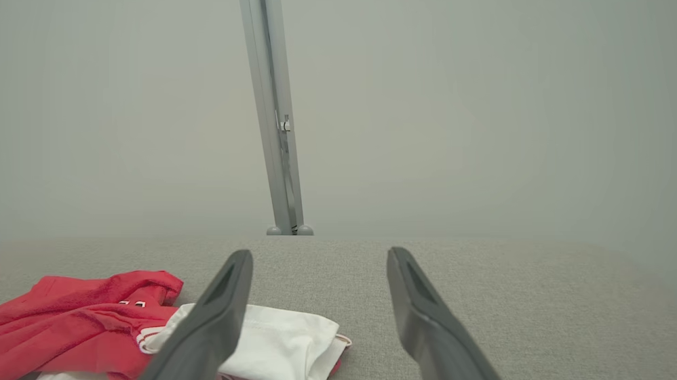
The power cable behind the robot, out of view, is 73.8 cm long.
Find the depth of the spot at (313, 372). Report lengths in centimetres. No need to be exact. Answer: That's 23 cm.
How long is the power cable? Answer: 73.8 cm
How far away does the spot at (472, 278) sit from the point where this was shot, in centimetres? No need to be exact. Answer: Roughly 38 cm.
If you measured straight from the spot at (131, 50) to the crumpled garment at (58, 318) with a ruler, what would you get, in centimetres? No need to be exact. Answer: The distance is about 62 cm.
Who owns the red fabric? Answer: Can't tell from the photo
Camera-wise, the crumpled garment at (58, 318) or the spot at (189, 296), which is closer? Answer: The crumpled garment at (58, 318) is closer to the camera.
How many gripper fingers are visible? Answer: Two
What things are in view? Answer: Red and white fabric, metal post, grey surface, gripper fingers
